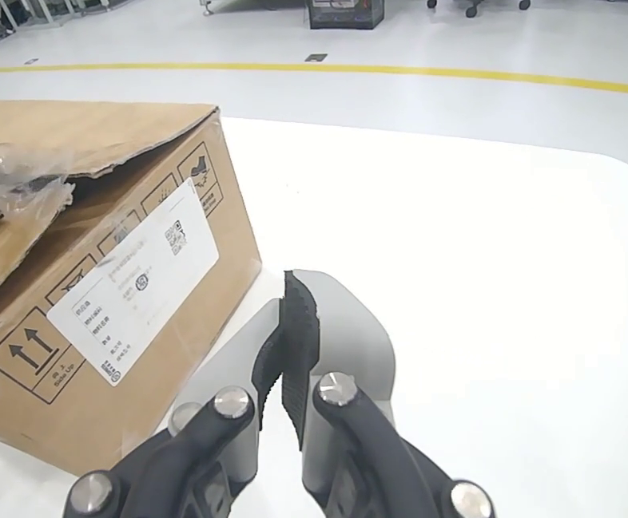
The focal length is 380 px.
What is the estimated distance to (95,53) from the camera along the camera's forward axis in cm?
306.0

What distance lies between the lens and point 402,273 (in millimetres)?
367

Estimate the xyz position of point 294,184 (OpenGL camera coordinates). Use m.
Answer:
(-0.028, 0.089, -0.483)

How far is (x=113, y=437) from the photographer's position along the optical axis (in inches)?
9.39

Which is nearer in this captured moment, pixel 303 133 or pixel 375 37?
pixel 303 133

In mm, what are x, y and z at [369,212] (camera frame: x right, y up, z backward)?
(57, 49, -432)

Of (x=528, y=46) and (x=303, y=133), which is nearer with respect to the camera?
(x=303, y=133)

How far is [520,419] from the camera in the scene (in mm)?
262

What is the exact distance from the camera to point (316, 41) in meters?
2.599

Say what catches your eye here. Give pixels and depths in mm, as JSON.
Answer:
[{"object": "white label", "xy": [137, 270], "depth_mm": 238}]

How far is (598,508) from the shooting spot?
217 millimetres

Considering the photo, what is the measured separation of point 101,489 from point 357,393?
2.17 inches

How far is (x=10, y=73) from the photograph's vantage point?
9.963 ft

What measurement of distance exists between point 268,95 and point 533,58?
1.414 metres

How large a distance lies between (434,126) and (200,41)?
2037 millimetres

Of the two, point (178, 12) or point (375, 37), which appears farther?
point (178, 12)

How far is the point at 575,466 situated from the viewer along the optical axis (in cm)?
23.6

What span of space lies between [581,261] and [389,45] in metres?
2.453
